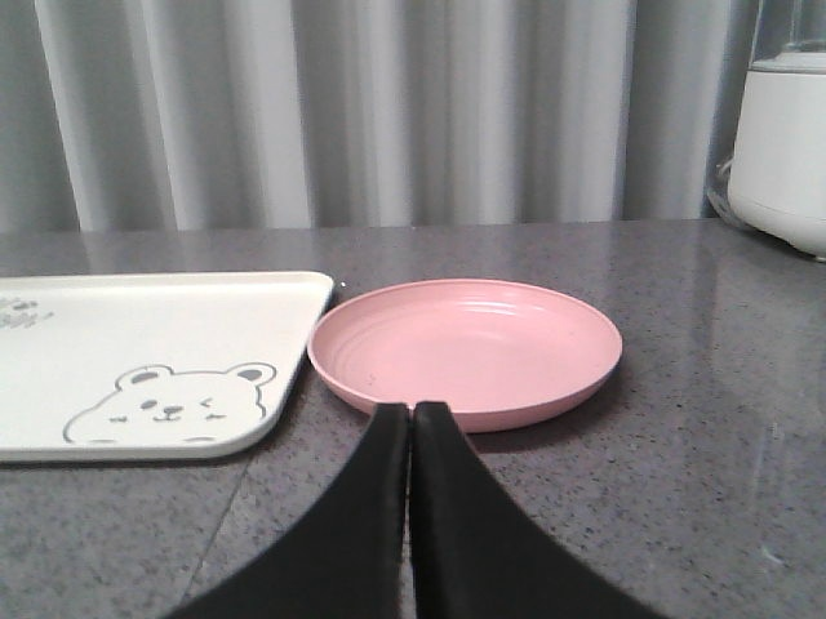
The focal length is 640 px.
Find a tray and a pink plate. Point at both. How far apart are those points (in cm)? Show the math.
Tray: pixel (124, 366), depth ≈ 43.5 cm
Pink plate: pixel (506, 351), depth ≈ 43.0 cm
Offset across the image ≈ 25.6 cm
Depth offset = 43.5 − 43.0 = 0.5 cm
Straight-line distance = √(offset across the image² + depth offset²) = √(25.6² + 0.5²) = 25.6 cm
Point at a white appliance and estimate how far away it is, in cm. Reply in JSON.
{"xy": [778, 164], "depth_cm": 58.9}
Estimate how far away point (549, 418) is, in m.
0.360
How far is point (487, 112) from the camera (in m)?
0.733
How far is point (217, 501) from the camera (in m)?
0.308
